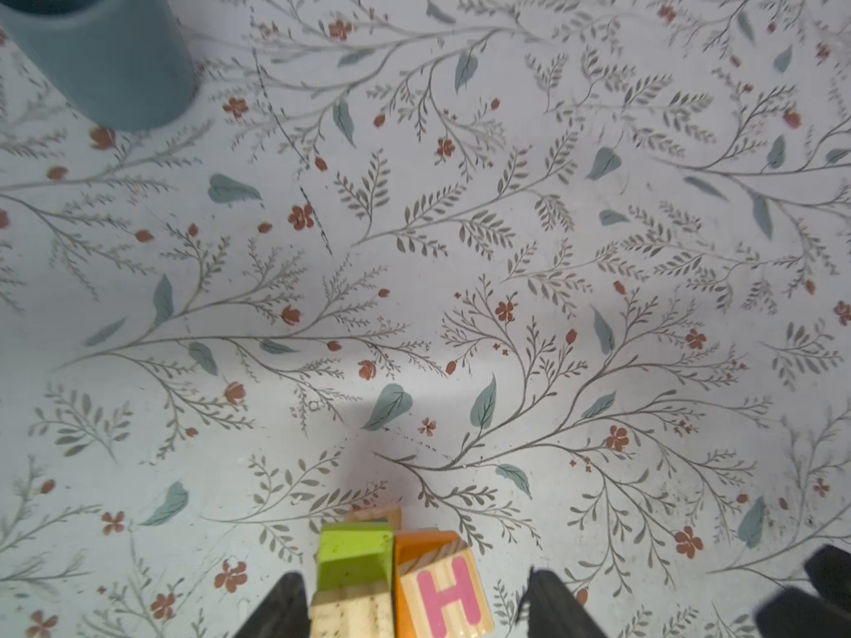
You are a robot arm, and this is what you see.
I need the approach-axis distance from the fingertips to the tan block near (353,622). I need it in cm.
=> Approximately 3.3 centimeters
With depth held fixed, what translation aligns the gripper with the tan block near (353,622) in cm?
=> 2.4 centimeters left / 5.9 centimeters down
